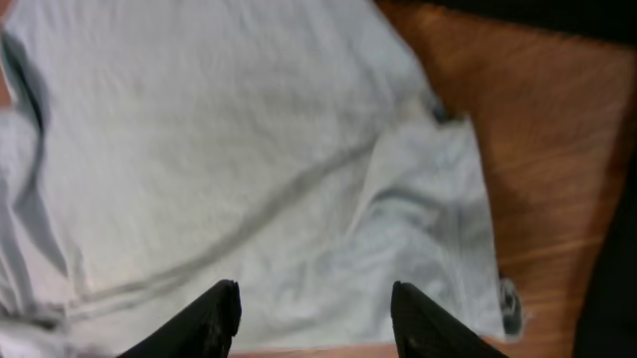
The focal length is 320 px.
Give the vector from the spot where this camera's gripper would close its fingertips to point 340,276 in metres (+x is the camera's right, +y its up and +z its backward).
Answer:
(0.016, -0.028, -0.109)

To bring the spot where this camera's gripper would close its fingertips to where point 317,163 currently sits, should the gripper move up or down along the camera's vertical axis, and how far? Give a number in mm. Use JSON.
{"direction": "up", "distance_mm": 43}

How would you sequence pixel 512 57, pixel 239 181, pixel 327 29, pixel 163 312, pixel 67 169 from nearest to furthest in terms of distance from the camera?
pixel 512 57
pixel 327 29
pixel 239 181
pixel 67 169
pixel 163 312

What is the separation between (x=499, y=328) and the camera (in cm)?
14.0

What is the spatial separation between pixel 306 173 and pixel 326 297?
0.087 metres

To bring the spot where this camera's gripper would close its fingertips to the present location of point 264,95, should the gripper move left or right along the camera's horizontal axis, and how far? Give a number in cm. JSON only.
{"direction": "left", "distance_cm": 2.9}

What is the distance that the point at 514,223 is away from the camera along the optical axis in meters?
0.158

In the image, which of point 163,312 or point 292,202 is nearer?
point 292,202

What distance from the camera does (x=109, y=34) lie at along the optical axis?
0.678ft

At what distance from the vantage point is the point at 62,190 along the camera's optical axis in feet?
0.954

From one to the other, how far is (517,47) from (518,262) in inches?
4.10

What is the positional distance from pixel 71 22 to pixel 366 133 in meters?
0.213

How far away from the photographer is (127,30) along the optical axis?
20.0 centimetres

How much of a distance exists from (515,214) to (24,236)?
462mm

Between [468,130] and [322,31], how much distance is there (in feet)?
0.272

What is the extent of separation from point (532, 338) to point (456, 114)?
0.433ft

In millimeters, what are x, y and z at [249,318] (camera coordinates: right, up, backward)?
(-52, -111, -254)

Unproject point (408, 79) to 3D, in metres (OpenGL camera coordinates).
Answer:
(0.043, 0.046, -0.150)

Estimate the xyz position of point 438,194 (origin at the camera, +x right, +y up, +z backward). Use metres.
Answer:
(0.061, -0.008, -0.161)

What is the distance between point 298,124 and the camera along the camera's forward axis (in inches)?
7.10

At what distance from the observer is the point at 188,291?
0.274m

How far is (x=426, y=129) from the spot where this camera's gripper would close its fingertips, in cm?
8.9

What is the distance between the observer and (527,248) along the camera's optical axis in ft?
0.524

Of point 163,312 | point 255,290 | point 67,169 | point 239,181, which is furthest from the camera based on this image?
point 163,312

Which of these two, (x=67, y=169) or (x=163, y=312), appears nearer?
(x=67, y=169)

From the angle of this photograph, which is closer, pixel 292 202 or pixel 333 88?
pixel 333 88

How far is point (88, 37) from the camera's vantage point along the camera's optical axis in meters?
0.214
